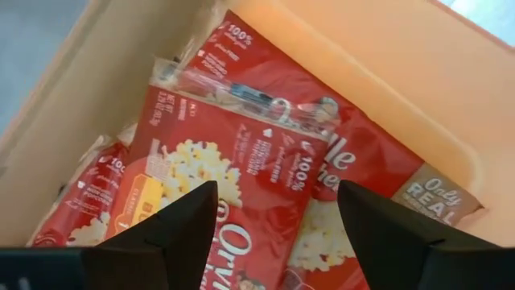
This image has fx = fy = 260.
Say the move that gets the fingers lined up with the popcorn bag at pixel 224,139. left 2.8 centimetres; up 1.5 centimetres
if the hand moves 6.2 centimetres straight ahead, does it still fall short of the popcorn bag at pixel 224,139 no
